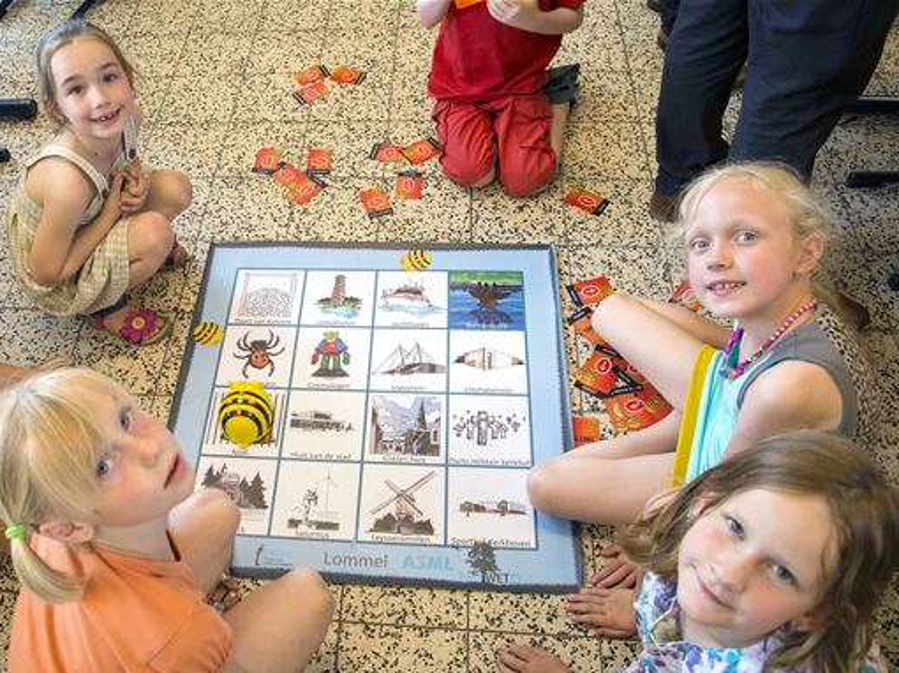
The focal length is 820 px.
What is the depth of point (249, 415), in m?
1.48
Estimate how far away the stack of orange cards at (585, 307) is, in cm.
167.9
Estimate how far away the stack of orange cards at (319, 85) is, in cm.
220.1
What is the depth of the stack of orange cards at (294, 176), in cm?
197.9
